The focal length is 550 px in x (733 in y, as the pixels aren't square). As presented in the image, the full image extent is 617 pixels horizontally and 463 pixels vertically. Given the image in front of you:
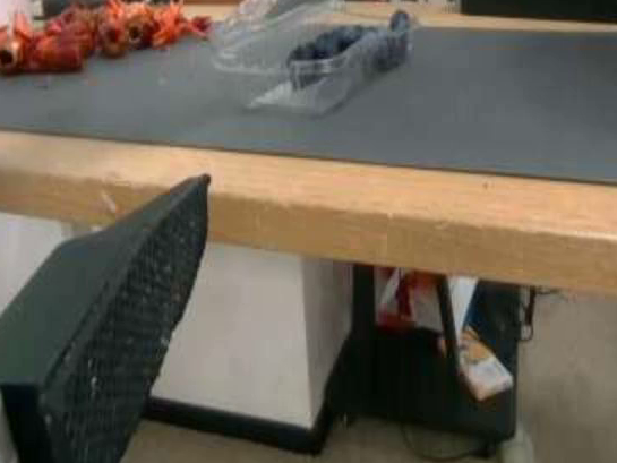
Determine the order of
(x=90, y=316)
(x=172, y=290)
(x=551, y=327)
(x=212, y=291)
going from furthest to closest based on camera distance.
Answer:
(x=551, y=327) > (x=212, y=291) > (x=172, y=290) > (x=90, y=316)

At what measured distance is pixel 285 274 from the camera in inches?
45.44

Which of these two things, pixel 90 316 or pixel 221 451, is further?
pixel 221 451

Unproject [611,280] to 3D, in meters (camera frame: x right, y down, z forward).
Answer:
(0.132, 0.017, 0.224)

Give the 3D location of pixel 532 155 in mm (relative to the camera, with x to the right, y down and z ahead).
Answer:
(128, -32, 296)

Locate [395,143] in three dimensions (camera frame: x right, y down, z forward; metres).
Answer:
(0.054, -0.040, 0.329)

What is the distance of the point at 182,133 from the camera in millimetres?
371

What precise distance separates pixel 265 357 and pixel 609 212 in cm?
104.1

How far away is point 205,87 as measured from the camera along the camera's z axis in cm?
45.9

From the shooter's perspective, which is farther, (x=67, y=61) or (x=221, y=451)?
(x=221, y=451)

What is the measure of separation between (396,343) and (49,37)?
3.420 feet

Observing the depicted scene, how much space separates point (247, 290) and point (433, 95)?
2.764 ft

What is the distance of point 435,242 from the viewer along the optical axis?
9.91 inches

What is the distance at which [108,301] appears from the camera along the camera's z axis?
0.087 metres

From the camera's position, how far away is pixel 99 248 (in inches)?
3.85

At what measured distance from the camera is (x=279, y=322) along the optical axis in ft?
3.913

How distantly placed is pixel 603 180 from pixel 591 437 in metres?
1.115

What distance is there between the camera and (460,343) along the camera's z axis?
4.227 ft

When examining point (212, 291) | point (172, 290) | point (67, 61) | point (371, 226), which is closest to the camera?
point (172, 290)

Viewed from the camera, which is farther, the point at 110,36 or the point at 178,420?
the point at 178,420

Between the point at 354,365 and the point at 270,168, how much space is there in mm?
1082

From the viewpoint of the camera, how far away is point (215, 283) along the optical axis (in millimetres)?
1230

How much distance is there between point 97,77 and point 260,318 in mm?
742
